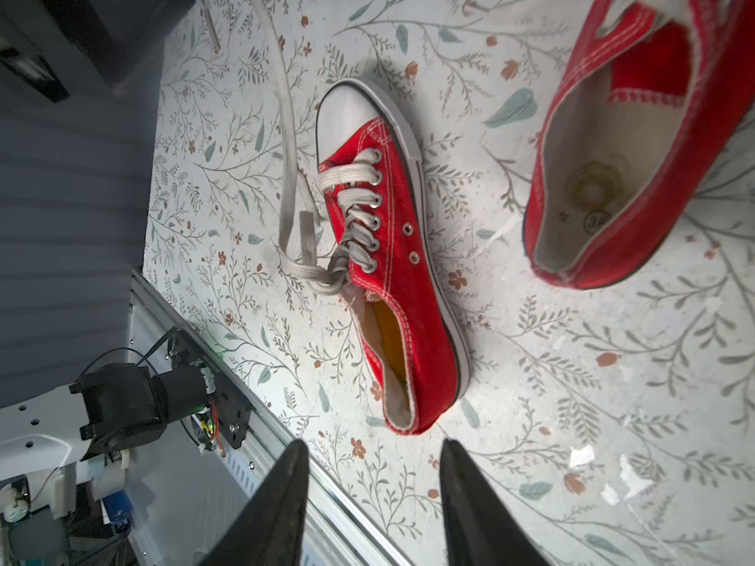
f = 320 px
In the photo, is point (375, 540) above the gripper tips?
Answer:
No.
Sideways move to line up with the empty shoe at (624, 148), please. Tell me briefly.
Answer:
For the empty shoe at (624, 148): 13.4 cm right.
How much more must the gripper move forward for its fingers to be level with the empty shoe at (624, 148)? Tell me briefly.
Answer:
12.3 cm more.
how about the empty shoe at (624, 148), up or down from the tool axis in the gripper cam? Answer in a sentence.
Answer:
Shift up.
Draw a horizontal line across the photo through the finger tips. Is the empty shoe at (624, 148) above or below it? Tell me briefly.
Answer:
The empty shoe at (624, 148) appears above the finger tips in the photo.
